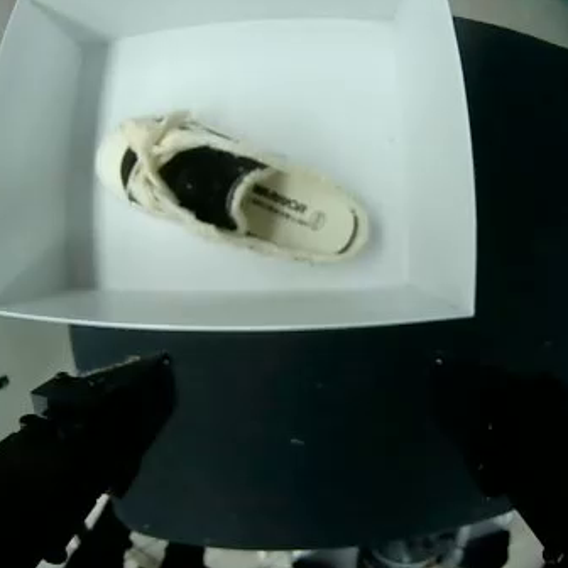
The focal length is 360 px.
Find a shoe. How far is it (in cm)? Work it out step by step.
Pixel: (195, 176)
Edge pixels: (212, 239), (254, 148)
Apparent size = √((254 - 212)² + (239 - 148)²) = 100 px
Physical size ≈ 8.0 cm
Distance from the camera = focal length × physical size / apparent size = 360 × 8.0 / 100 = 28.8 cm
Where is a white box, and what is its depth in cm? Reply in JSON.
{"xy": [303, 41], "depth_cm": 33.9}
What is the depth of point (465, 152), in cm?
21.0
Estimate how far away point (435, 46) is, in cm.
23.5
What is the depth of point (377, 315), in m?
0.227
